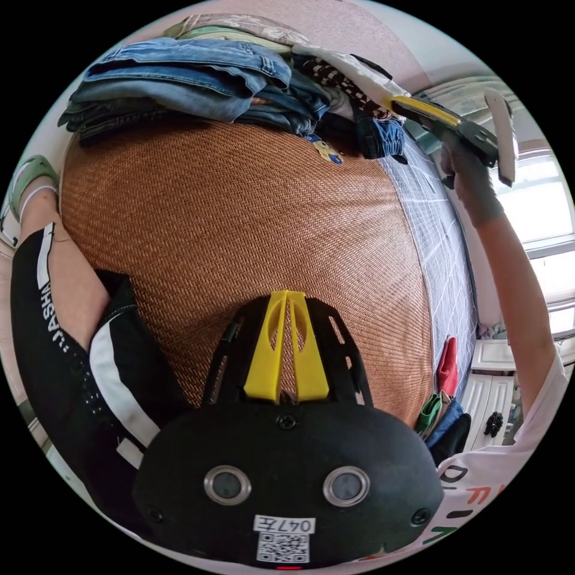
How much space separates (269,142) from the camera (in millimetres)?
328

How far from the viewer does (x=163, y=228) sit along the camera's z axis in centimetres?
22.2

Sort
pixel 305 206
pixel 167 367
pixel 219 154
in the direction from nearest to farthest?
pixel 167 367 → pixel 219 154 → pixel 305 206

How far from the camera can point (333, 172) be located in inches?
16.67

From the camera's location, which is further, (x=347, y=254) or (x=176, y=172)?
(x=347, y=254)

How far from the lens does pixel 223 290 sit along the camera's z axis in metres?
0.269

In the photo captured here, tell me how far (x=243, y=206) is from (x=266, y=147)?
0.649 feet

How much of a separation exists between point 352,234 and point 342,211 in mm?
73

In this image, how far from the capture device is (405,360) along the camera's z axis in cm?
58.2

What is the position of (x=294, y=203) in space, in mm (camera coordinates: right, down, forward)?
(14, -199, 352)

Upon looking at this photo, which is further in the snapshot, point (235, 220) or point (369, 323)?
point (369, 323)

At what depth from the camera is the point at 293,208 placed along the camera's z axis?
34.9cm

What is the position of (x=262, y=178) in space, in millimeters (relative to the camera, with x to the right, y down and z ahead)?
(-56, -242, 310)

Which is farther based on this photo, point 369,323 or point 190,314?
point 369,323

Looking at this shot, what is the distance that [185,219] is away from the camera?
0.241 m

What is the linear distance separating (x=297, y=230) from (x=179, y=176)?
266 mm

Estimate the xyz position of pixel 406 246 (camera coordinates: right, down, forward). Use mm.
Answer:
(530, -203, 633)

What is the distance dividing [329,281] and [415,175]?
1453 millimetres

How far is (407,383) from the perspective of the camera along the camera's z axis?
0.595 m

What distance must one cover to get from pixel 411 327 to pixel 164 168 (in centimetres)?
95.4

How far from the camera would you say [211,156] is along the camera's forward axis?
256 mm

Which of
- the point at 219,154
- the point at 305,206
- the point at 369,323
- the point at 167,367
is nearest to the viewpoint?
the point at 167,367

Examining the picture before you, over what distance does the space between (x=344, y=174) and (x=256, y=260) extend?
1.384 feet
